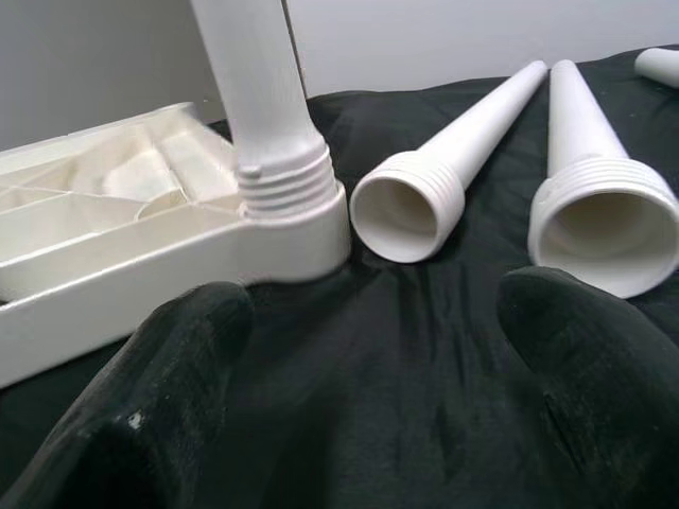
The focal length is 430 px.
farther object (the surface at x=138, y=275 | the surface at x=487, y=116)	surface at x=487, y=116
the surface at x=300, y=118 distance from viewpoint (cm)	16.9
shallower of the surface at x=551, y=183 and the surface at x=547, y=358	surface at x=547, y=358
estimated depth of the surface at x=615, y=479 (cm)	6.4
